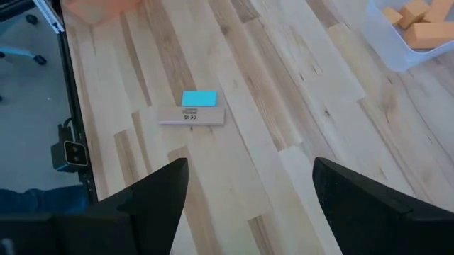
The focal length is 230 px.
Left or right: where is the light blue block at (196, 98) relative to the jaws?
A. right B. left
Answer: B.
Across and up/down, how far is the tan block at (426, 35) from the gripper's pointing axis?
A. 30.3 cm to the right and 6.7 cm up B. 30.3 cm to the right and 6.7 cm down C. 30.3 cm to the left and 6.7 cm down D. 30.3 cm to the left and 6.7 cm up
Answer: A.
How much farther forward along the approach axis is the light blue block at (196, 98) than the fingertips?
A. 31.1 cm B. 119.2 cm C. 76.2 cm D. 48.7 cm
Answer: A.
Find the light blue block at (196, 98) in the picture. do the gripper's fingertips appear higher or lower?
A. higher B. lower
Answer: B.
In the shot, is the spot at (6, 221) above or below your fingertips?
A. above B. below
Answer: B.
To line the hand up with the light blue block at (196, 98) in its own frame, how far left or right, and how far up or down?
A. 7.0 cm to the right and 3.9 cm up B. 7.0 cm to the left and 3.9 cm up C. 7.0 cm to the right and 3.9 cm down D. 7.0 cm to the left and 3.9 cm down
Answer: D.
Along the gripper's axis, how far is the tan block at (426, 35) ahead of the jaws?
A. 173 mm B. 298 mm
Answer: B.
